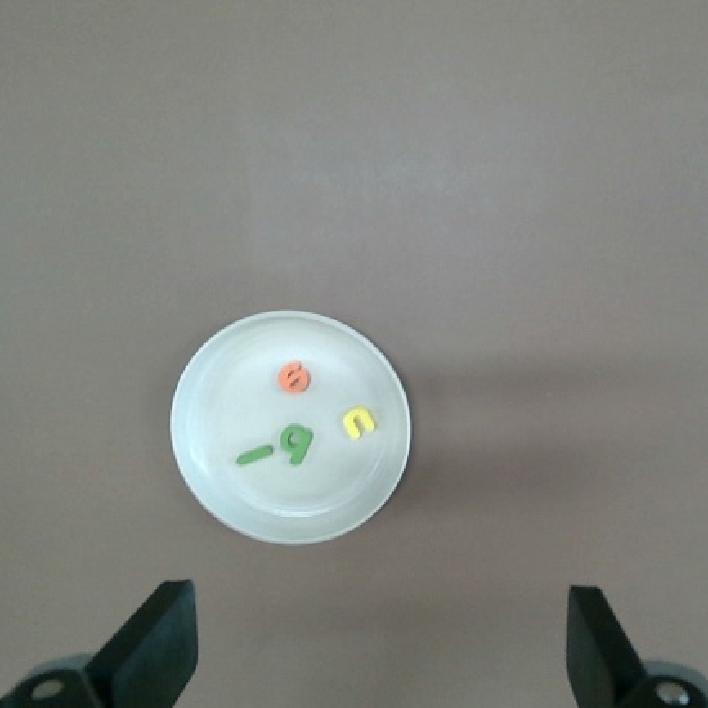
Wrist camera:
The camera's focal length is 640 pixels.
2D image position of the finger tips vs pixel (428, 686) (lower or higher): higher
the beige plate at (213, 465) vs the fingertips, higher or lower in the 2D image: higher
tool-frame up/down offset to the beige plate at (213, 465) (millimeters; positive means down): 67
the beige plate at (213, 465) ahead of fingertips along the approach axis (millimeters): 375
